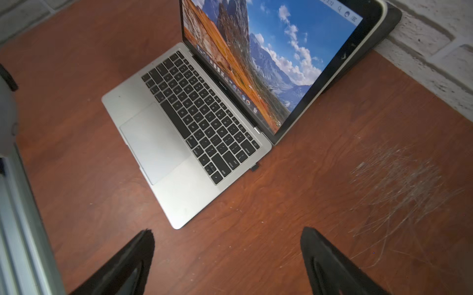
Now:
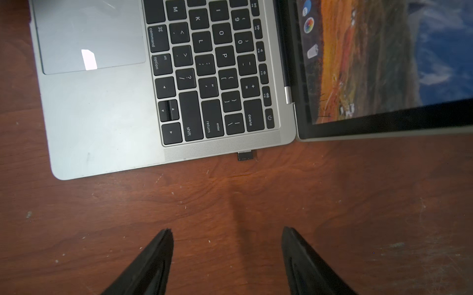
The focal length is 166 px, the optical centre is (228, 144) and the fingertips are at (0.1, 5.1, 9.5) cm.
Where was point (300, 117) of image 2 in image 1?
[269, 135]
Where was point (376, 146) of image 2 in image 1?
[313, 125]
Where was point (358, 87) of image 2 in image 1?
[275, 114]
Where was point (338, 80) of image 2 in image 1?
[269, 115]
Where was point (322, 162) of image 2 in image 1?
[293, 148]
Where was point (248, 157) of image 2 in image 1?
[256, 167]
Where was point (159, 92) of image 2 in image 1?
[202, 163]
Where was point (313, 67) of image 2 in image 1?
[258, 114]
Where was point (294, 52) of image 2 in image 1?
[249, 112]
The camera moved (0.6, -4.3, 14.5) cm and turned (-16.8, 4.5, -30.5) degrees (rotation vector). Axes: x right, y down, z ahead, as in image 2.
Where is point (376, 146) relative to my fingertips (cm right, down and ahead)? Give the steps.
In image 1: (313, 125)
Lens distortion: small
Without the rotation = (313, 125) rotated by (16.8, -4.5, 30.5) degrees = (311, 121)
Parallax in x = 311 - 376 = -65 px
Pixels from centre = 311 - 228 = 83 px
Depth = (focal length * move right - pixels from centre * move ahead) / parallax = (166 * 0.6 - 83 * 14.5) / (-65) = (99.6 - 1203.5) / (-65) = -1103.9 / (-65) = 17.0 cm
Right of the camera = (x - centre x) * depth / focal length = (376 - 228) * 17.0 / 166 = 15.2 cm
Down from the camera = (y - centre y) * depth / focal length = (146 - 144) * 17.0 / 166 = 0.2 cm
Offset = (right, down, depth) - fingertips = (15.2, 0.2, 17.0) - (0.1, 5.1, 9.5) = (15.1, -4.9, 7.5) cm
If I closed now, would that point be between the fingertips? no
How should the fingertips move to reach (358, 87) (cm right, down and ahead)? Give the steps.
In image 1: (275, 114)
Lens distortion: small
Without the rotation = (275, 114) rotated by (16.8, -4.5, 30.5) degrees = (287, 91)
Parallax in x = 287 - 358 = -71 px
Pixels from centre = 287 - 228 = 59 px
Depth = (focal length * move right - pixels from centre * move ahead) / parallax = (166 * 0.6 - 59 * 14.5) / (-71) = (99.6 - 855.5) / (-71) = -755.9 / (-71) = 10.6 cm
Right of the camera ~ 8.4 cm
Down from the camera ~ -3.4 cm
Offset = (right, down, depth) - fingertips = (8.4, -3.4, 10.6) - (0.1, 5.1, 9.5) = (8.3, -8.5, 1.1) cm
If I closed now, would that point be between the fingertips? no
